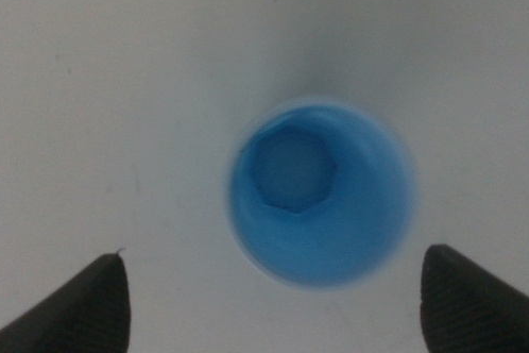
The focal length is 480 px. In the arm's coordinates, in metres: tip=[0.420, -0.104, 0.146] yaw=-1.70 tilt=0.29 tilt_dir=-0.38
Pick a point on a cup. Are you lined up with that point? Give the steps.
Cup: pixel (322, 195)
Where the gripper would land: (252, 191)
Offset right in the image ≈ 0.037 m
Offset up in the image ≈ -0.004 m
Image right, in the arm's axes = (cos(yaw), sin(yaw)) = (cos(-1.70), sin(-1.70)) = (-0.129, -0.992)
Image up, in the arm's axes = (-sin(yaw), cos(yaw)) = (0.992, -0.129)
Move = offset right × image right + offset up × image up = 0.037 × (-0.129, -0.992) + (-0.004) × (0.992, -0.129) = (-0.009, -0.036) m
New position = tip + move = (0.420, -0.104) + (-0.009, -0.036) = (0.411, -0.140) m
Distance to move = √((-0.009)² + (-0.036)²) = 0.037 m
Lined up (within 0.02 m)? 0.037 ≥ 0.02, so no
